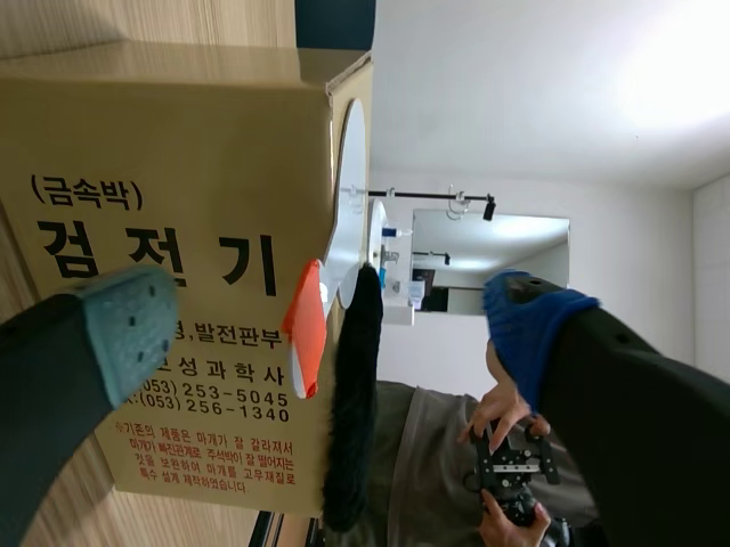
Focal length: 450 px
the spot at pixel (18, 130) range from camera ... 11.9 centimetres
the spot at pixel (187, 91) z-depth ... 11.0 centimetres
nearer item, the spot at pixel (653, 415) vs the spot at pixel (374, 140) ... The spot at pixel (653, 415)
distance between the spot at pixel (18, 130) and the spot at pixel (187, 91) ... 5.1 centimetres
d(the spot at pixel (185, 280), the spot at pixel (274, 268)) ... 3.0 centimetres
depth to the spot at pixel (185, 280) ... 13.8 centimetres
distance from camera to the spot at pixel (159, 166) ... 12.0 centimetres
